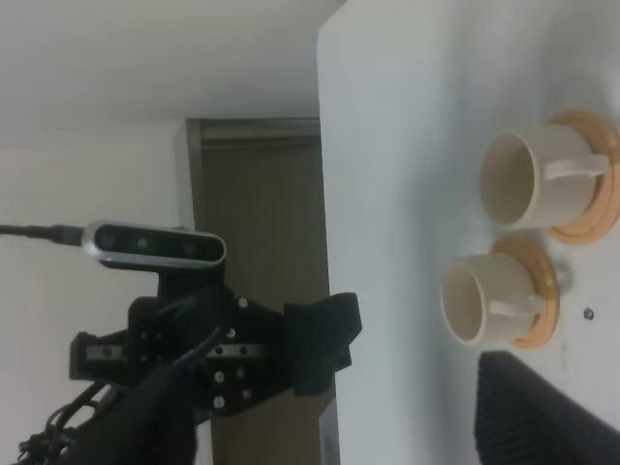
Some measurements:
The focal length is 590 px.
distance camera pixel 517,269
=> Roughly 35.7 centimeters.
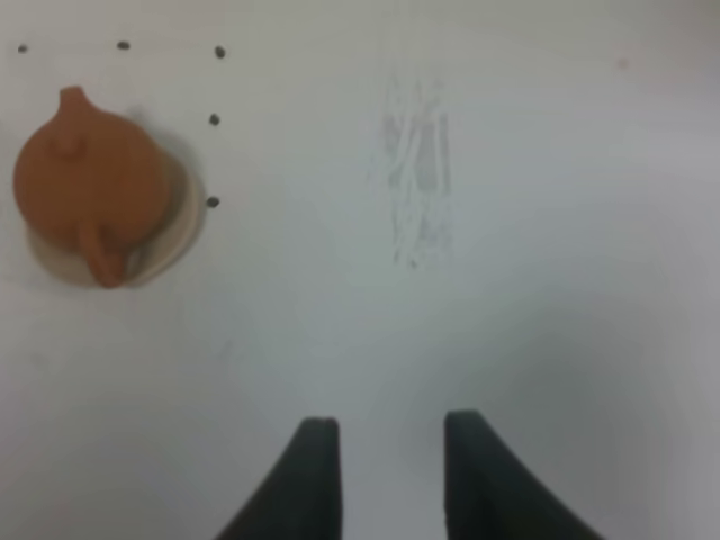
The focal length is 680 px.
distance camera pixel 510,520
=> Roughly 8.3 centimeters.
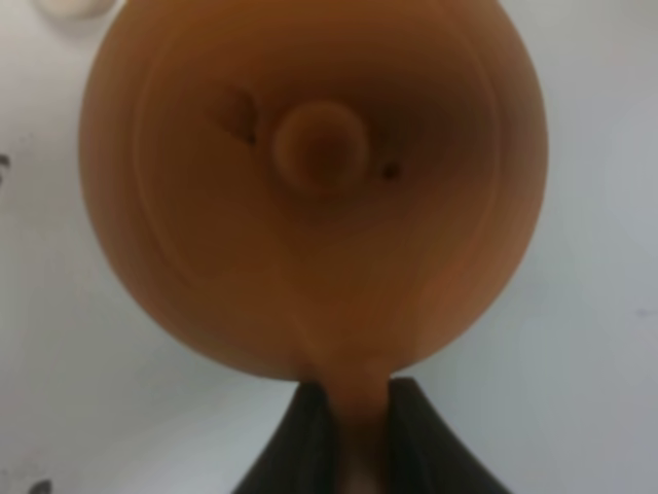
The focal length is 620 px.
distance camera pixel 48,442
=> Roughly 18.0 centimeters.
